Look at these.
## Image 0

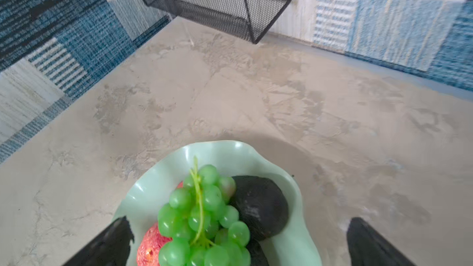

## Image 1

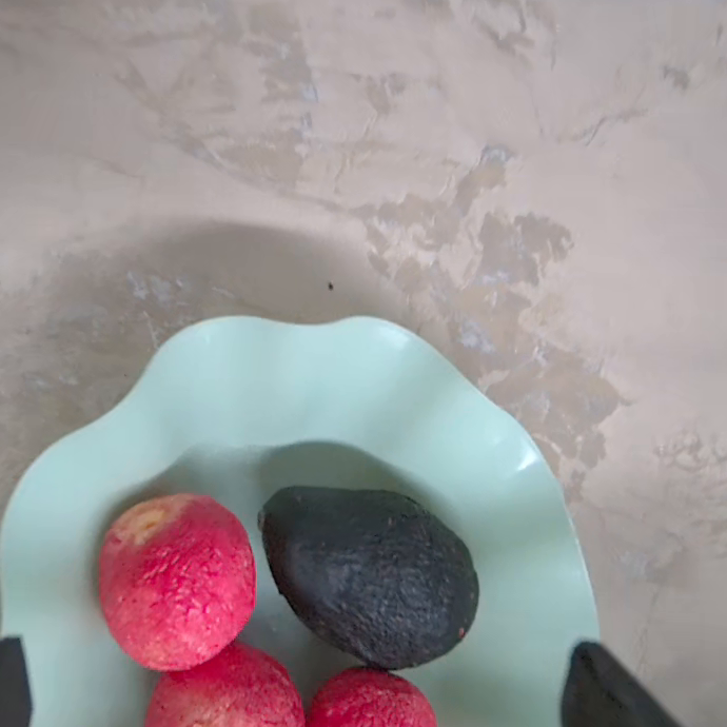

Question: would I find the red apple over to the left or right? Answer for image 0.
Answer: left

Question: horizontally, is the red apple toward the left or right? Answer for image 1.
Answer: left

